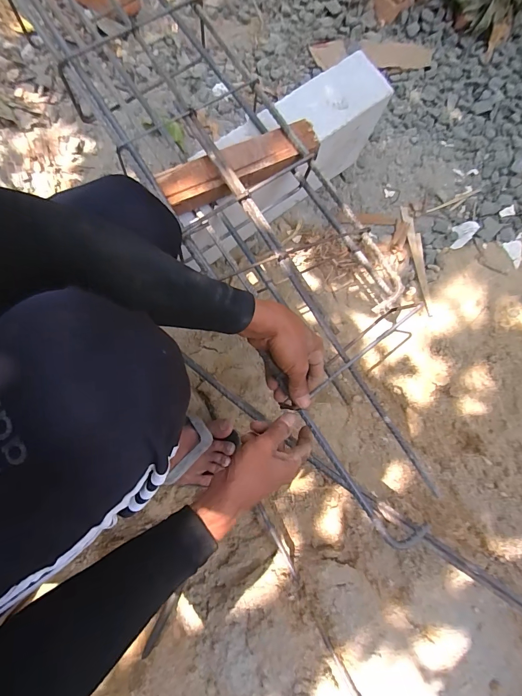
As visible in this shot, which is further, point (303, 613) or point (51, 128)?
point (51, 128)

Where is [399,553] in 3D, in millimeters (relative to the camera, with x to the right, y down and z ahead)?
(200, 296, 508)

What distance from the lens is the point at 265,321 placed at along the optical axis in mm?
387

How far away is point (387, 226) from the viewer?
0.77 metres

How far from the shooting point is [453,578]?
49.0 cm

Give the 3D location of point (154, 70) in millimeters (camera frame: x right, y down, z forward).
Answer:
(-242, -628, 798)

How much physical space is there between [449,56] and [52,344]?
1099mm

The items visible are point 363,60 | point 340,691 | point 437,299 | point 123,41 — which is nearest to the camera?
point 340,691

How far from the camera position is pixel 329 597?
1.616 ft

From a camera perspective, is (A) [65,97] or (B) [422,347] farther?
(A) [65,97]

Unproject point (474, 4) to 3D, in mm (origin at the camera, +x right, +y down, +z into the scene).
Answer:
(476, -765, 785)

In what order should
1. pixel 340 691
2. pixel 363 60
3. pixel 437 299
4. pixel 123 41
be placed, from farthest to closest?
1. pixel 123 41
2. pixel 437 299
3. pixel 363 60
4. pixel 340 691

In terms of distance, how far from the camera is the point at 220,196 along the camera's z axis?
53.7 cm

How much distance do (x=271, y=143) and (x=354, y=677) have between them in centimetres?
74.0

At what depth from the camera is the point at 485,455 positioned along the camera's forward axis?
604 millimetres

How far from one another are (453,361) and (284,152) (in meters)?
0.49

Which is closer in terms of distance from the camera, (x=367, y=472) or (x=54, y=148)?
(x=367, y=472)

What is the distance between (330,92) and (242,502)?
0.63 m

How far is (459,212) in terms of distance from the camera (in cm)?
75.1

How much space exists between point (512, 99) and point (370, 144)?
330 millimetres

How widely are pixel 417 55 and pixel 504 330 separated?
2.210ft

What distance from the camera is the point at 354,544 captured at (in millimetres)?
538

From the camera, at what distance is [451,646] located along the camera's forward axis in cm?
46.2
